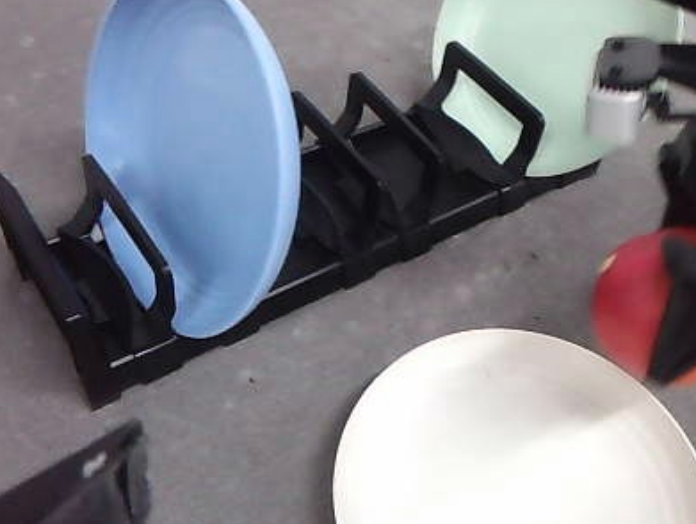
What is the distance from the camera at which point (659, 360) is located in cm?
38.4

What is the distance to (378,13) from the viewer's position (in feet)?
2.46

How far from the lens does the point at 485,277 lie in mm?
547

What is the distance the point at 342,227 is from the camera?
0.54 m

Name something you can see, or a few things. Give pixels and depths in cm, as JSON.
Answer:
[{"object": "pomegranate", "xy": [636, 305], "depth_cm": 38.8}]

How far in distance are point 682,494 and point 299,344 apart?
23.7cm

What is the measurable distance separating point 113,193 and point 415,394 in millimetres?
204

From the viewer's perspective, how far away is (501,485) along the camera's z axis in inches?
17.37

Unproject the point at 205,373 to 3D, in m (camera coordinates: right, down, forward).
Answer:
(-0.082, 0.065, 0.486)

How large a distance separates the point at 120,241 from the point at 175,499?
160 millimetres

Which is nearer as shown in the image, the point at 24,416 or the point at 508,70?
the point at 24,416

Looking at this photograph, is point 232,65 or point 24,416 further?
point 24,416

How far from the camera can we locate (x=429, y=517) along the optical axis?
426mm

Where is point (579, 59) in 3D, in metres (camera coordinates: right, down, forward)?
(0.171, -0.151, 0.584)

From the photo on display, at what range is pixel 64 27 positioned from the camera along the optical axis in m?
0.69

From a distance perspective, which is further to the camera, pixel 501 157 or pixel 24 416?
pixel 501 157

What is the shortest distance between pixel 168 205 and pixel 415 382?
0.609 feet

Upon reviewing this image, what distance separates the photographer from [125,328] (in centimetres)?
47.1
